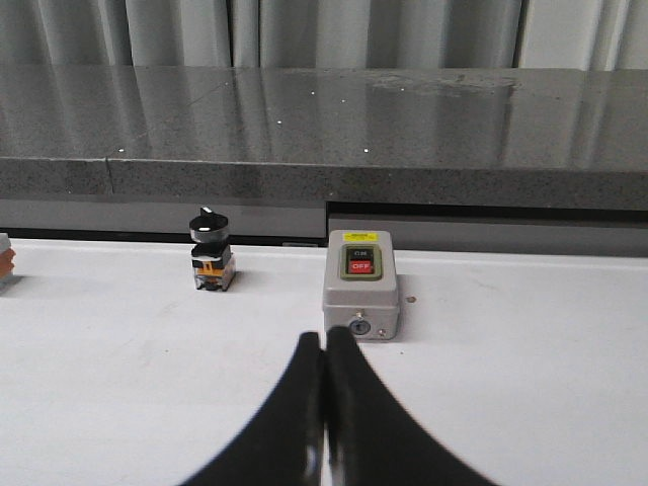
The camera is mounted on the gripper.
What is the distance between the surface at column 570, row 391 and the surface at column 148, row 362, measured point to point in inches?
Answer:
I'd say 12.0in.
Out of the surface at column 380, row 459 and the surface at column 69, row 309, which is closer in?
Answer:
The surface at column 380, row 459, by the look of it.
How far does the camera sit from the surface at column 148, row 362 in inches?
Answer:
It's about 14.9in away.
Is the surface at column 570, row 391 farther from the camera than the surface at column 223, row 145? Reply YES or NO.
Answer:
NO
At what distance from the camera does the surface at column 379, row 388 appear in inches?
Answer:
I'd estimate 3.4in.
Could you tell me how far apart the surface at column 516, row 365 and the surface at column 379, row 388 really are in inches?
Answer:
approx 12.8in
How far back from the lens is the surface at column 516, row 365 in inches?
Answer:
14.7in or so.
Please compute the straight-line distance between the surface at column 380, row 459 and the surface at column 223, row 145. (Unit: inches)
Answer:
Roughly 20.4in in a straight line.
